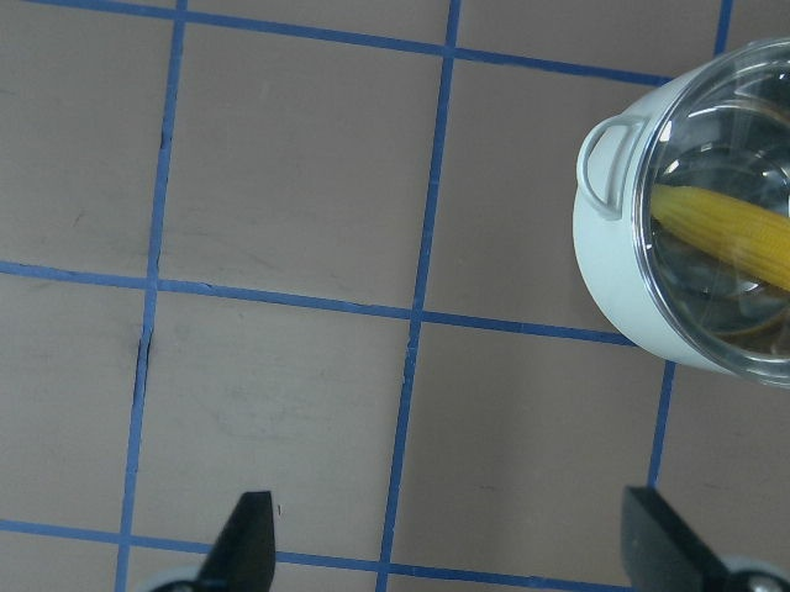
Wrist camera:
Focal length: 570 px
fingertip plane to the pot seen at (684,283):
31 centimeters.
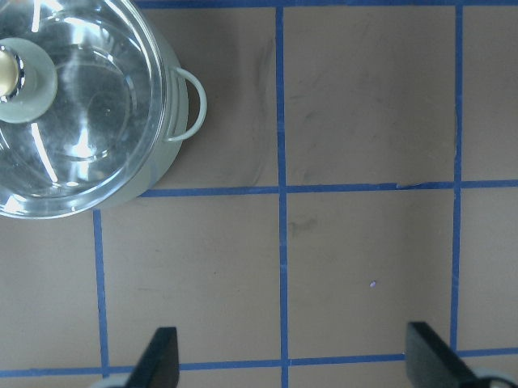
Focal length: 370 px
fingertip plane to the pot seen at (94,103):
26 centimeters.
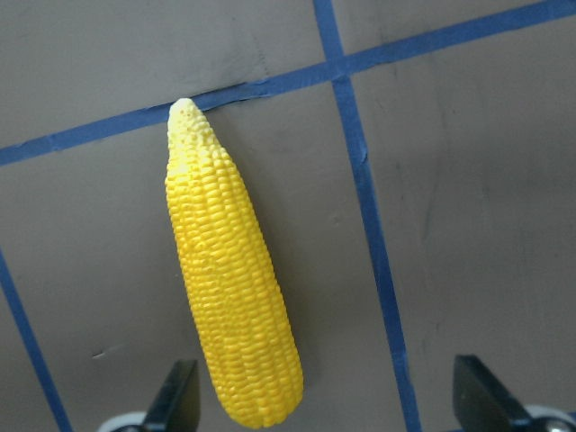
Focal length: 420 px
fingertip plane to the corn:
6 centimeters.
